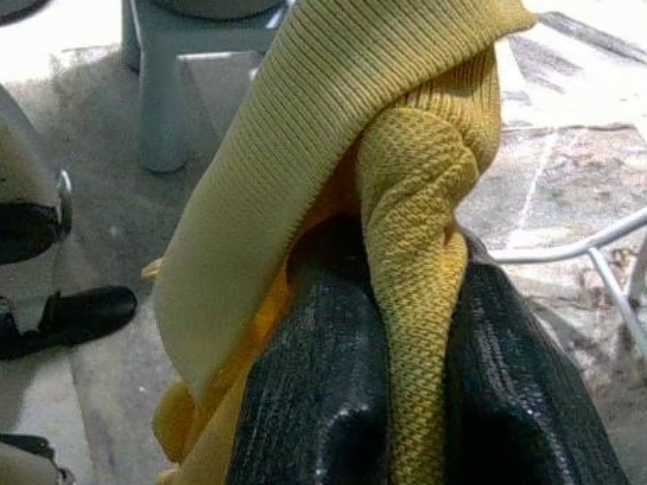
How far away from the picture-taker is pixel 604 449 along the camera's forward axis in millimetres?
55

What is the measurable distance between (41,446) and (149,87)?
0.526m

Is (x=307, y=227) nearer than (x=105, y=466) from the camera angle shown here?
Yes

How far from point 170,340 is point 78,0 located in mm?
1098

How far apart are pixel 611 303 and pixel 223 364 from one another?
0.980 m

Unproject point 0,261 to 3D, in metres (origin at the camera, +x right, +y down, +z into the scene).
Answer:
(-0.269, 0.016, 0.483)

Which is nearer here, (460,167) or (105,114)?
(460,167)

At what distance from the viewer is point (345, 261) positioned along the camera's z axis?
73mm

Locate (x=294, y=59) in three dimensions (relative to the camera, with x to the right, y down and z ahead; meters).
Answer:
(-0.004, -0.025, 0.077)

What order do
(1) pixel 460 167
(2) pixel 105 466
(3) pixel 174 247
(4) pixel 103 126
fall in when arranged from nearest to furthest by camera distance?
(1) pixel 460 167
(3) pixel 174 247
(2) pixel 105 466
(4) pixel 103 126

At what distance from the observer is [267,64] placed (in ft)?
0.269

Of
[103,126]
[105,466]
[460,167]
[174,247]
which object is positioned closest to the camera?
[460,167]

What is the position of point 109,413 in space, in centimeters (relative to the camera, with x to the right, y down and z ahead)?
(-27.1, 21.7, 72.8)

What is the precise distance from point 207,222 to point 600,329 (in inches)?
37.71

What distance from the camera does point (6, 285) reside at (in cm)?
53.8

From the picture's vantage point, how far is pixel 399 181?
0.224ft

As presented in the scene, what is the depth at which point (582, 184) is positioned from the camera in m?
1.051

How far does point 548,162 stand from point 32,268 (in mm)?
898

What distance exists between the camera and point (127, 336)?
77.4cm

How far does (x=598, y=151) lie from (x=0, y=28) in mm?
1121

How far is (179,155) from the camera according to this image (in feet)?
2.918

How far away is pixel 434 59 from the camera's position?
0.070 m

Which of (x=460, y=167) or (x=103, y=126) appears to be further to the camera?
(x=103, y=126)
